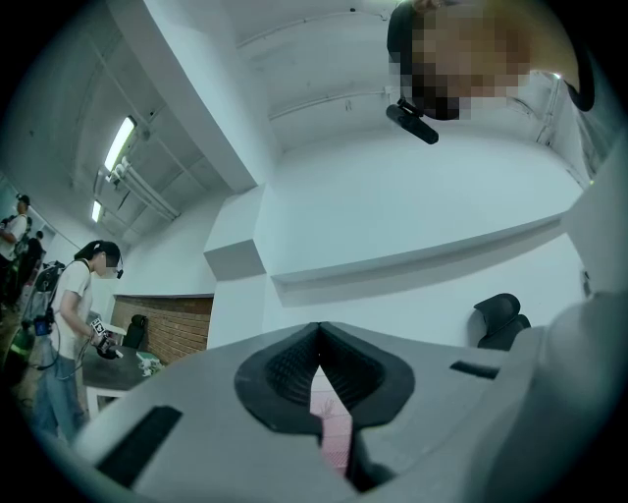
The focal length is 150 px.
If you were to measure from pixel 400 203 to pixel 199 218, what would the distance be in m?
2.212

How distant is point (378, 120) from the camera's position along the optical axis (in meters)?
1.369

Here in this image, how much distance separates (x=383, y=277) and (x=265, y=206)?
858mm

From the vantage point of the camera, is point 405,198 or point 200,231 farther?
point 200,231

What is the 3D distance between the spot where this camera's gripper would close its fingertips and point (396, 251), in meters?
0.697

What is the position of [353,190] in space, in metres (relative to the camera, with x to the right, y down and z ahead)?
(0.278, -0.417, 0.986)

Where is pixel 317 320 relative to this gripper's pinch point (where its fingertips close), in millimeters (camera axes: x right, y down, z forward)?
(9, 353, 676)

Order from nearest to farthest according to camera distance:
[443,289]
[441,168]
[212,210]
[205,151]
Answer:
[443,289], [205,151], [441,168], [212,210]

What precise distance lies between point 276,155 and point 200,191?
162.0cm

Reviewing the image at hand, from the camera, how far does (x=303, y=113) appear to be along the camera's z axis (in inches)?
52.91

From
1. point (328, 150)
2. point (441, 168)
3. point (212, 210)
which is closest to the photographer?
point (441, 168)

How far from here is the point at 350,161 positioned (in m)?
1.192

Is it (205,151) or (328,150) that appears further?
(328,150)

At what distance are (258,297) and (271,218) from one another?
52.1 centimetres

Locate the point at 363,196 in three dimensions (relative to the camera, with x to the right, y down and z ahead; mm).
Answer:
(327, -346, 925)

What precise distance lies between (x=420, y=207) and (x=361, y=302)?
2.154 ft

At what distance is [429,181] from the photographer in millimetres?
835

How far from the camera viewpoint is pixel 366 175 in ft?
3.387

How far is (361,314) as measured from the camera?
733 mm

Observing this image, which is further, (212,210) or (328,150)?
(212,210)

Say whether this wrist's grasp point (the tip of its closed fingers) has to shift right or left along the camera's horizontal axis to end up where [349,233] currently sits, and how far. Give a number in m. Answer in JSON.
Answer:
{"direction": "right", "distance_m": 0.191}

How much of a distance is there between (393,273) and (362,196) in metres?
0.527

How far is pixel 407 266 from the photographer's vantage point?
0.778 m

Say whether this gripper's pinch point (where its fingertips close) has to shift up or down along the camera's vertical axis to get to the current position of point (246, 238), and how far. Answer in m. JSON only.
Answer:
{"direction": "up", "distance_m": 0.112}

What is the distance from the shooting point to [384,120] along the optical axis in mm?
1359

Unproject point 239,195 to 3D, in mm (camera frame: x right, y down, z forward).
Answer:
(-598, -434, 1076)

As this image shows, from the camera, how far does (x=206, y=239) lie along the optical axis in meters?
1.326
